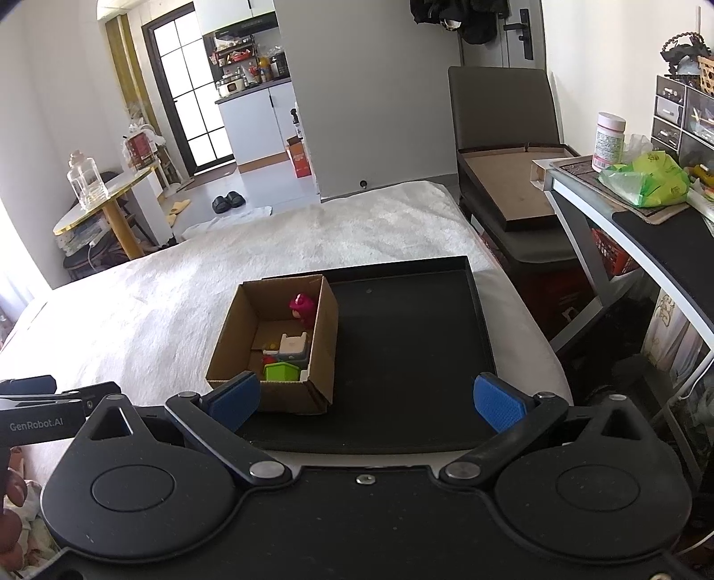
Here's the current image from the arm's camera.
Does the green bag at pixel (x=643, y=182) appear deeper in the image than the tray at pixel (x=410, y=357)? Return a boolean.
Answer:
false
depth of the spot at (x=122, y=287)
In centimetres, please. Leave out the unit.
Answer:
74.2
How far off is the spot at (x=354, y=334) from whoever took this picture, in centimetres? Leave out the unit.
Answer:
48.6
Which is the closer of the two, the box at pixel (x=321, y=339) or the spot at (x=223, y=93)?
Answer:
box at pixel (x=321, y=339)
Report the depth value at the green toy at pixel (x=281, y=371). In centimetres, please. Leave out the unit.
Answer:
39.5
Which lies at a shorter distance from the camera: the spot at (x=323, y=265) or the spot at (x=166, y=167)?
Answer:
spot at (x=323, y=265)
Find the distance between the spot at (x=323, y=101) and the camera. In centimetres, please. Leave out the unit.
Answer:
135.1
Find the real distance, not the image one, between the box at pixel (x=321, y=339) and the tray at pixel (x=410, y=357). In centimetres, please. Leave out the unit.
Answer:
12.4
